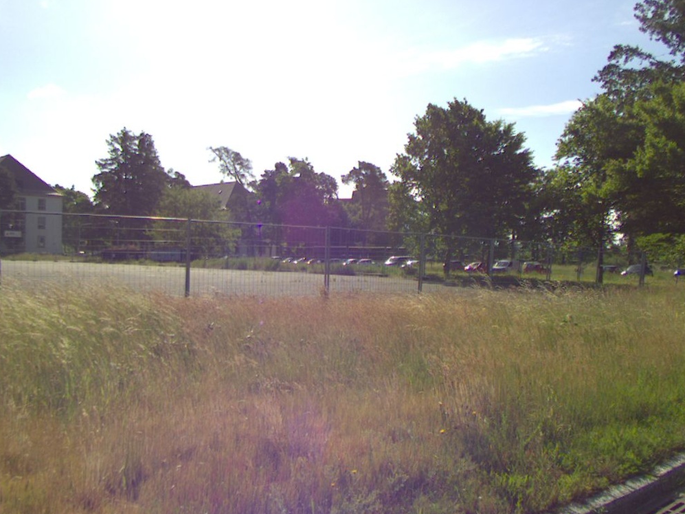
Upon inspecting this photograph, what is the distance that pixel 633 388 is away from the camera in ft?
21.9

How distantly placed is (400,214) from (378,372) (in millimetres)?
41723

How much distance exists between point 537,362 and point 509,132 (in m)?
39.1

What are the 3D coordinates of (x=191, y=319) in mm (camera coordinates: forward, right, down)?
(7590, -1726, 684)

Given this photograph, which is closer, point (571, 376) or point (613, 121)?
point (571, 376)

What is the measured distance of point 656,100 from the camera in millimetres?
34814

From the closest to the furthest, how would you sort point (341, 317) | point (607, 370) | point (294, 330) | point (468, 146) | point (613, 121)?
point (607, 370) < point (294, 330) < point (341, 317) < point (613, 121) < point (468, 146)

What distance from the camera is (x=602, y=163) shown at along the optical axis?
38179mm

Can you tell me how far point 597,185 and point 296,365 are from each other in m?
32.6

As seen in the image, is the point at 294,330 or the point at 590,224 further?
the point at 590,224

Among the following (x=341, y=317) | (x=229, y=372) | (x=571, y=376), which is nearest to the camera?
(x=229, y=372)

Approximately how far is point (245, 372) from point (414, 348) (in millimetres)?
2313

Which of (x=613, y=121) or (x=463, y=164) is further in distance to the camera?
(x=463, y=164)

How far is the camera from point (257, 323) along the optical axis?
8.31 meters

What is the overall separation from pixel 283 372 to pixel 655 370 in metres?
4.10

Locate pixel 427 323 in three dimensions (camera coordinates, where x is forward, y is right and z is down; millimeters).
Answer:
(9192, 1086, 857)

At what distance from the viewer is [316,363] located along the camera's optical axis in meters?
7.06

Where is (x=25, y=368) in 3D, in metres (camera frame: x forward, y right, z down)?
(5.01, -2.45, 0.83)

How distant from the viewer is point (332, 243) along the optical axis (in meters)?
15.0

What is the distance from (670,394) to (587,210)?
32.8 meters

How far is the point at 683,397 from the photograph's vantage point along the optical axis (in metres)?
7.18

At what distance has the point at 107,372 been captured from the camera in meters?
5.54

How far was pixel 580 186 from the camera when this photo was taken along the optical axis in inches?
1509
